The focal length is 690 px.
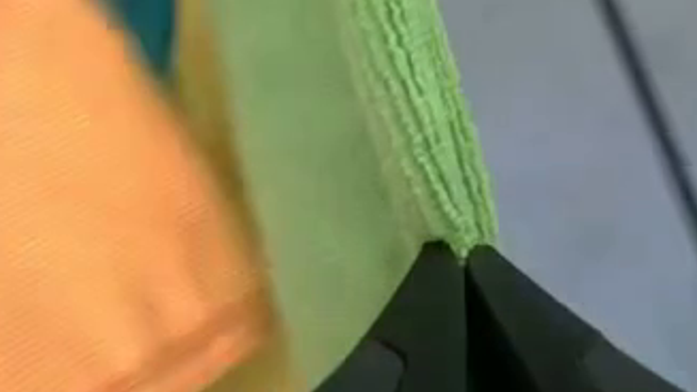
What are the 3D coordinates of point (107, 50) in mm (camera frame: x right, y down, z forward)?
(-72, -44, 209)

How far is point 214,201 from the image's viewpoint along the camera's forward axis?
22.1 cm

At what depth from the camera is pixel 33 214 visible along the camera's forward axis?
0.20 m

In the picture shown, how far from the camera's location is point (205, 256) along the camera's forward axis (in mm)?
217

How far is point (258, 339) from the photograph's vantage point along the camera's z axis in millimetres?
227

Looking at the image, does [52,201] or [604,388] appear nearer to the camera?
[604,388]

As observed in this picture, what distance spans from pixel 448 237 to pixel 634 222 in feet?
5.63

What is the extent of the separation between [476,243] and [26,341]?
13.5cm

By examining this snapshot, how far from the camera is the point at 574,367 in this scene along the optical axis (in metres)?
0.07

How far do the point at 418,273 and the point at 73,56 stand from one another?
14.9cm

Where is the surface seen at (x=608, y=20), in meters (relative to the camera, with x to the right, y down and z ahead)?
(0.728, -0.492, 1.892)

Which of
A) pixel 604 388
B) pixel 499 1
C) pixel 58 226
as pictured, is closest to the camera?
pixel 604 388

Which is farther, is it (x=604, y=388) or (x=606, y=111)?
(x=606, y=111)

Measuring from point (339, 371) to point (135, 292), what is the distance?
15.1 centimetres

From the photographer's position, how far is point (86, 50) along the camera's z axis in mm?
206

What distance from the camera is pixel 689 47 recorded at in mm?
2004

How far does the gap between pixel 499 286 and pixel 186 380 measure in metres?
0.14

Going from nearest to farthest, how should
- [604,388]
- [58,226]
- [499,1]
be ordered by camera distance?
1. [604,388]
2. [58,226]
3. [499,1]

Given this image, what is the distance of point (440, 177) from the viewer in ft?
0.39

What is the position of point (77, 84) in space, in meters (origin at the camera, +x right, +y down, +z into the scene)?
(-0.079, -0.033, 0.204)

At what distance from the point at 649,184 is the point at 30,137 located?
1.78 metres

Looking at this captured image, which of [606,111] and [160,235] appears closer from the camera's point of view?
[160,235]

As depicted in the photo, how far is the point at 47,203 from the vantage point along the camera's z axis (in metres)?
0.20
